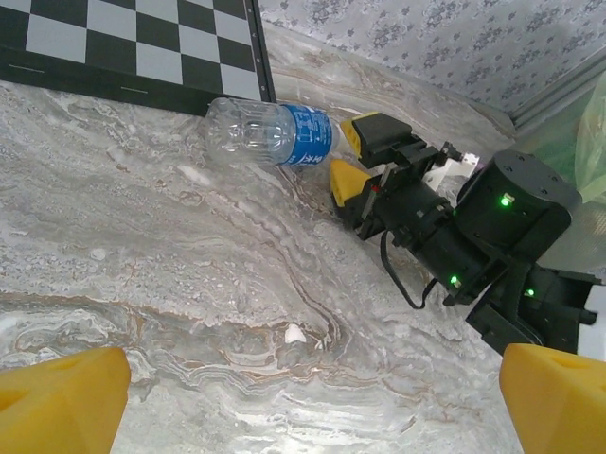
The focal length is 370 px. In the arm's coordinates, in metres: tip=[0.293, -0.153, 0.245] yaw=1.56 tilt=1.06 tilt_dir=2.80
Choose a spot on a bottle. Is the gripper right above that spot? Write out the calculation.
Bottle: at (247, 131)
Spot straight below the gripper: (156, 412)
Error right in the picture ≈ 0.026 m
Error up in the picture ≈ 0.230 m
Picture right, in the arm's axes = (cos(yaw), sin(yaw)) = (cos(1.56), sin(1.56)) = (0.011, 1.000)
Picture up, in the arm's axes = (-sin(yaw), cos(yaw)) = (-1.000, 0.011)
Move = error right × picture right + error up × picture up = 0.026 × (0.011, 1.000) + 0.230 × (-1.000, 0.011) = (-0.230, 0.029) m
New position = tip + move = (0.293, -0.153) + (-0.230, 0.029) = (0.063, -0.124) m
Distance to move = √((-0.230)² + 0.029²) = 0.232 m
Lined up (within 0.02 m)? 0.232 ≥ 0.02, so no
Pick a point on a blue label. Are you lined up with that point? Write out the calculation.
Blue label: at (314, 132)
Spot straight below the gripper: (156, 412)
Error right in the picture ≈ 0.093 m
Error up in the picture ≈ 0.256 m
Picture right, in the arm's axes = (cos(yaw), sin(yaw)) = (cos(1.56), sin(1.56)) = (0.011, 1.000)
Picture up, in the arm's axes = (-sin(yaw), cos(yaw)) = (-1.000, 0.011)
Move = error right × picture right + error up × picture up = 0.093 × (0.011, 1.000) + 0.256 × (-1.000, 0.011) = (-0.255, 0.096) m
New position = tip + move = (0.293, -0.153) + (-0.255, 0.096) = (0.038, -0.057) m
Distance to move = √((-0.255)² + 0.096²) = 0.272 m
Lined up (within 0.02 m)? 0.272 ≥ 0.02, so no
